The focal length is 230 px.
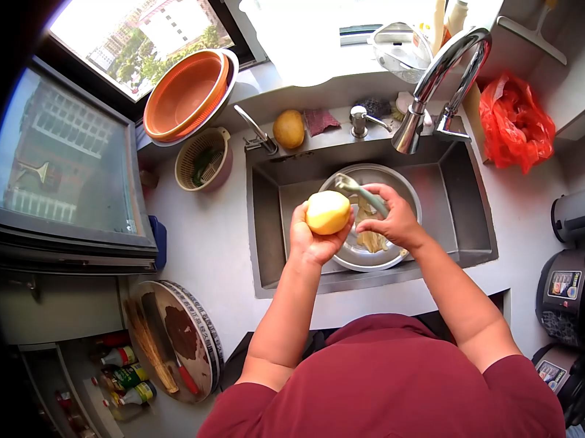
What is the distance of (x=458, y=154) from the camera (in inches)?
20.83

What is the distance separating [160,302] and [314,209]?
21.81 inches

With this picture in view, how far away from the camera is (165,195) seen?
0.731 m

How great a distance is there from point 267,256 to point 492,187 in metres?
0.682

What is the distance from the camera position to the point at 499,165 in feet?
1.198

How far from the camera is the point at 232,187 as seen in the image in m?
0.653

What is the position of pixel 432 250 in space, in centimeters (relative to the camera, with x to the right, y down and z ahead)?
(22.0, 4.9, 30.6)

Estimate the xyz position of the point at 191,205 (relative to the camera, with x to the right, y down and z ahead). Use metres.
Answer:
(-0.333, -0.045, 0.687)

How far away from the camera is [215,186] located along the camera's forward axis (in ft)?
2.163

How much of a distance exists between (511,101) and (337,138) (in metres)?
0.534

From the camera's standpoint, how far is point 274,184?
2.625ft

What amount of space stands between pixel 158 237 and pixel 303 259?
54.7 centimetres

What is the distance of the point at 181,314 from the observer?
542 millimetres

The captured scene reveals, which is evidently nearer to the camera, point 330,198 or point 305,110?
point 330,198

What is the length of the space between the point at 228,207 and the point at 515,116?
849 mm

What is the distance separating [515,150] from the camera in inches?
11.36

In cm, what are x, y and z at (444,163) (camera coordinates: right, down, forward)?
(52.0, -20.3, 63.9)

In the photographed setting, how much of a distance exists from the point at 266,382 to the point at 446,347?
0.824 feet

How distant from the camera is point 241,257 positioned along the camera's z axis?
61.2 cm
